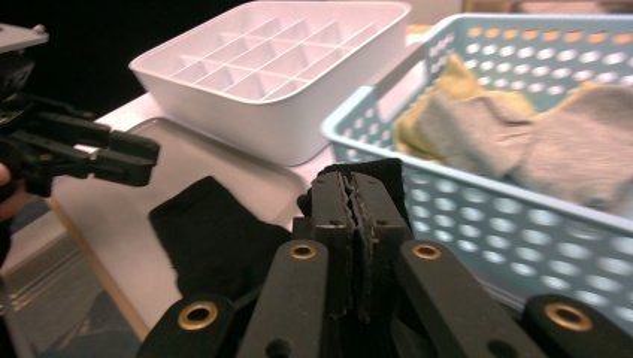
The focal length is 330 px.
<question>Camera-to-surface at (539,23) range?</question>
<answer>0.263 metres</answer>
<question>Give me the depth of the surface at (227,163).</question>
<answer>0.347 metres</answer>
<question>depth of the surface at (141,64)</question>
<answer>0.443 metres</answer>
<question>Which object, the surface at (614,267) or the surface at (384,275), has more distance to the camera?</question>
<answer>The surface at (614,267)</answer>
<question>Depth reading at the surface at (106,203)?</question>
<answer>0.342 metres</answer>
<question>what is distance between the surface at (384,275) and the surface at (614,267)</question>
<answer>0.127 metres</answer>
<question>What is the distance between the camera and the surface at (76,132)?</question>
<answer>0.266 metres</answer>
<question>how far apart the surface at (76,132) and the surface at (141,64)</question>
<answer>0.217 metres</answer>
